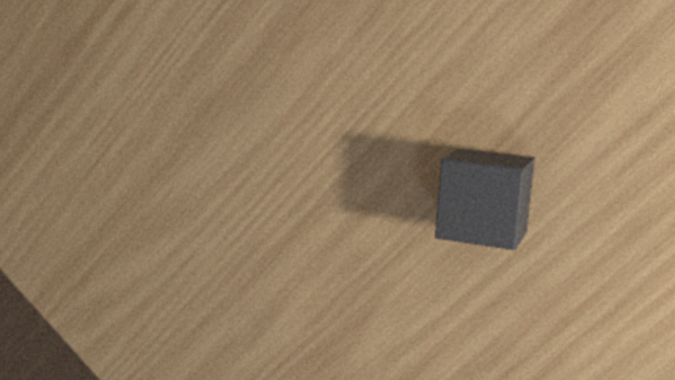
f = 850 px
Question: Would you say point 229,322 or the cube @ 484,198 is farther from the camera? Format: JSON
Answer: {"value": "point 229,322"}

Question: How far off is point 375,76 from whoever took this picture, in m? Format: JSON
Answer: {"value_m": 0.445}

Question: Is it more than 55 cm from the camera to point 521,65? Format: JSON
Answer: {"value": false}

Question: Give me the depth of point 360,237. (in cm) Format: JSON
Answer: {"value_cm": 46.5}

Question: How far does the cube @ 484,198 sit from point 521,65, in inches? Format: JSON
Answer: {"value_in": 2.9}

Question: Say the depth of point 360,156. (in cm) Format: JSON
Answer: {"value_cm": 45.6}

